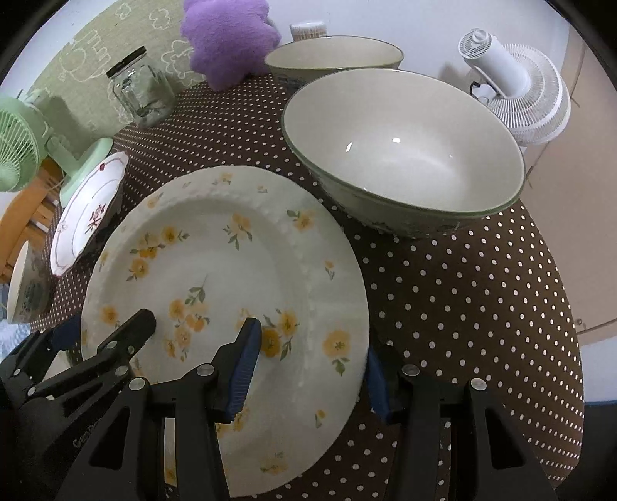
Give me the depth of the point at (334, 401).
About 91 millimeters.
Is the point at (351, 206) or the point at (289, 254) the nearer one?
The point at (351, 206).
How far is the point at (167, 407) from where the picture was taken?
About 58 millimeters.
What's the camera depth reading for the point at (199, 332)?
About 136 millimeters.
